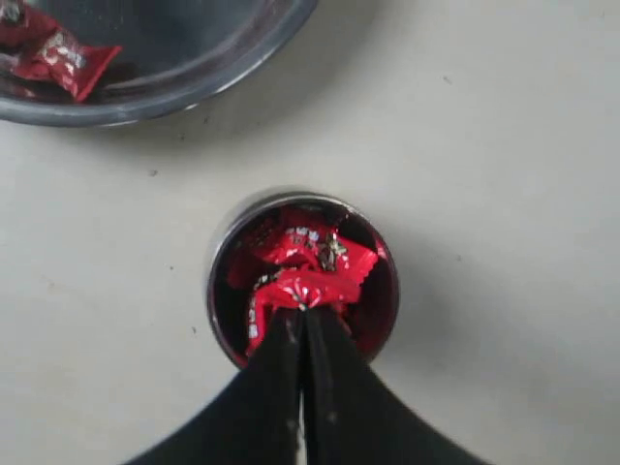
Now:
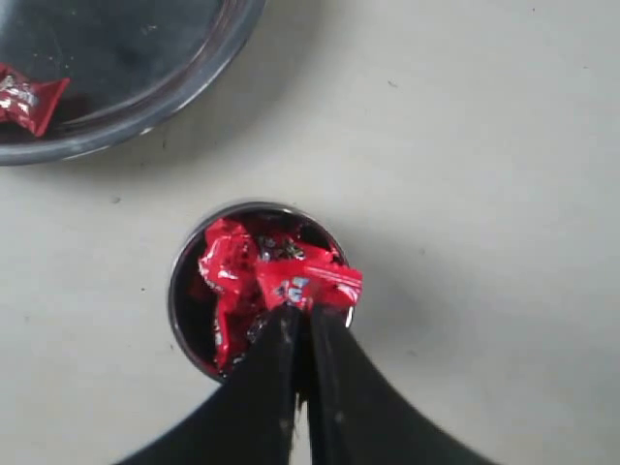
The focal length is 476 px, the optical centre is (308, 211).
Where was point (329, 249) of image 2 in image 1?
[375, 249]
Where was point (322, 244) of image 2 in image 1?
[367, 243]
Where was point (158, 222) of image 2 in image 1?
[193, 200]
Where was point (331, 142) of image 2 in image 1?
[378, 135]
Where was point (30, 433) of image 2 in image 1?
[43, 401]
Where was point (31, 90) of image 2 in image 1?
[80, 52]
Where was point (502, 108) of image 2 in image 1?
[559, 118]
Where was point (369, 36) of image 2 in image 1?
[429, 27]
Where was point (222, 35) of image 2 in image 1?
[281, 11]
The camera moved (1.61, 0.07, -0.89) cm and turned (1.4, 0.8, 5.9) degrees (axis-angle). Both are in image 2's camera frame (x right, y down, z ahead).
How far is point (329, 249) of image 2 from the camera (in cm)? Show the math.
Same point in image 1: (375, 249)
Lens distortion: small
With the camera's turn undone = (375, 249) rotated by (-1.4, -0.8, -5.9) degrees = (373, 254)
Shift in x = 373 - 329 = 44 px
Pixels from centre = 373 - 308 = 65 px
Depth = (focal length × move right - pixels from centre × move ahead) / shift = (476 × 1.61 - 65 × (-0.89)) / 44 = (766.36 - (-57.85)) / 44 = 824.21 / 44 = 18.7 cm
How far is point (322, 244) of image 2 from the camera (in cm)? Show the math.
Same point in image 1: (367, 243)
Lens distortion: small
With the camera's turn undone = (367, 243) rotated by (-1.4, -0.8, -5.9) degrees = (364, 249)
Shift in x = 364 - 322 = 42 px
Pixels from centre = 364 - 308 = 56 px
Depth = (focal length × move right - pixels from centre × move ahead) / shift = (476 × 1.61 - 56 × (-0.89)) / 42 = (766.36 - (-49.84)) / 42 = 816.2 / 42 = 19.4 cm
